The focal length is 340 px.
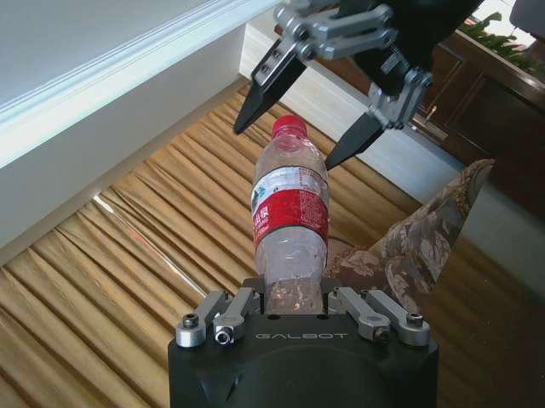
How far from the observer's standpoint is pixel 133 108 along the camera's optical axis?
1.920 metres

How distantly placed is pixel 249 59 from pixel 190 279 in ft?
5.359

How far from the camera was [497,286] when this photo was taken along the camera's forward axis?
8.830 ft

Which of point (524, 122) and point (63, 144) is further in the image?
point (524, 122)

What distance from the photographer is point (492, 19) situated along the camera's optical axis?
10.496 feet

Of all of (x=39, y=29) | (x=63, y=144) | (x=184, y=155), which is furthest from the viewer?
(x=184, y=155)

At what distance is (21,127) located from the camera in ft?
5.072

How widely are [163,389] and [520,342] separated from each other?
2.558 m

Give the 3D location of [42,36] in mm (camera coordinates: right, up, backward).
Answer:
(-1039, 775, -1492)

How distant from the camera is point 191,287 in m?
2.174

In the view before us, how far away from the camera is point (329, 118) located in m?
2.394

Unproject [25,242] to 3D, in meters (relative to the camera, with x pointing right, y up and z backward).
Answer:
(-1.522, -0.210, -2.041)

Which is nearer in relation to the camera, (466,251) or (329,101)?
(329,101)

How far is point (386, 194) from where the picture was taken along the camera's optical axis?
2.857 metres

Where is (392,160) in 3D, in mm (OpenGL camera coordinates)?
(809, 331, -2290)

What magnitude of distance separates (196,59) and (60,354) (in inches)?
75.03

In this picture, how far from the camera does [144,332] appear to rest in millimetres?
1996

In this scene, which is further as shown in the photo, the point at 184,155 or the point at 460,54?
the point at 184,155

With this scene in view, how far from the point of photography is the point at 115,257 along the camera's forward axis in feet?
7.087

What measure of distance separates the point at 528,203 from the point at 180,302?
6.994 feet

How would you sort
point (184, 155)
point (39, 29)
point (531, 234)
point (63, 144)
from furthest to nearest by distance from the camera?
1. point (184, 155)
2. point (531, 234)
3. point (63, 144)
4. point (39, 29)

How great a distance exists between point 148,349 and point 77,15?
1.795m

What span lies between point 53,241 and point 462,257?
9.964 ft
